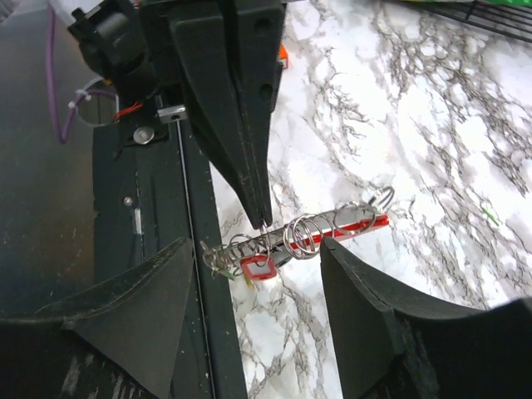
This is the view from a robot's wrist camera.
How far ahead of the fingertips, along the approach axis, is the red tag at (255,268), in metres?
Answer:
0.024 metres.
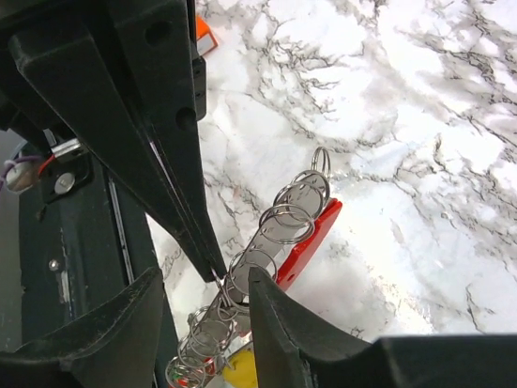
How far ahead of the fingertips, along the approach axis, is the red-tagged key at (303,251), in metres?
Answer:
0.047 metres.
